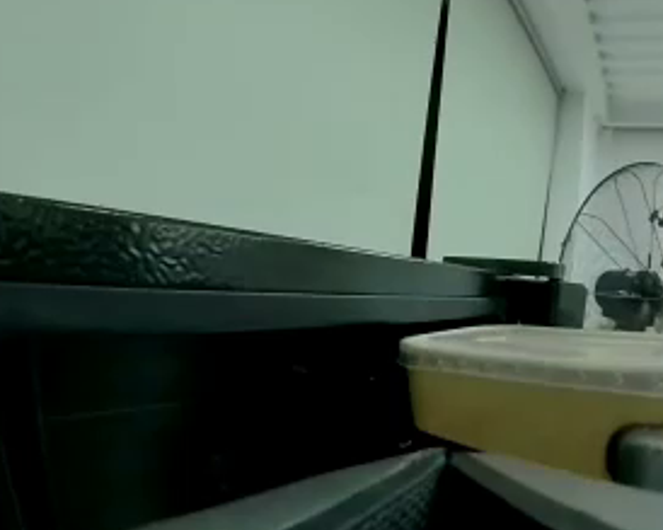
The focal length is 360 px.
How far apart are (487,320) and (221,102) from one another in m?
0.668

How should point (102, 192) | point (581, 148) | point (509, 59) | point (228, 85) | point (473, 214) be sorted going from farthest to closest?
point (581, 148), point (509, 59), point (473, 214), point (228, 85), point (102, 192)

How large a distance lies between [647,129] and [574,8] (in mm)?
1738

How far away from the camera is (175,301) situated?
11.0 centimetres

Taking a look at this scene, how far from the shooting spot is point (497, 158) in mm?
1582

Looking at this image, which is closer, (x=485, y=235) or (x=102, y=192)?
(x=102, y=192)

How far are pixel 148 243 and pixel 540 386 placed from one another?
0.427 ft

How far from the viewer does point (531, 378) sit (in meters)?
0.109

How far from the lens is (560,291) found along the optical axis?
0.258m

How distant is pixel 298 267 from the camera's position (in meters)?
0.140

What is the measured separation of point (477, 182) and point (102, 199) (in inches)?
52.36

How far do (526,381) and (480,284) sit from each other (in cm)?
13.9

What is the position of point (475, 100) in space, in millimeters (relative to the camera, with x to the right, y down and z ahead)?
(572, -706, 1380)

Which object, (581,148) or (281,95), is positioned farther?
(581,148)

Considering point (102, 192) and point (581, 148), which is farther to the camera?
point (581, 148)

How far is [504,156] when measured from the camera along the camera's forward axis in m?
1.649

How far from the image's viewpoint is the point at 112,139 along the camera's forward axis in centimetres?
58.6

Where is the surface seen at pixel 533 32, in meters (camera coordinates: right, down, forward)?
(1.166, -1.488, 1.822)

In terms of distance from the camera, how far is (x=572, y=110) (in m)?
2.310

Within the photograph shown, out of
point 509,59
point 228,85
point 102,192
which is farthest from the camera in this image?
point 509,59

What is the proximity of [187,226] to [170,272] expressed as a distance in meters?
0.014

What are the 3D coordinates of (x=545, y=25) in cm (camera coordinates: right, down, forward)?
(121.4, -151.2, 175.0)

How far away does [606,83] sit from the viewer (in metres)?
2.462
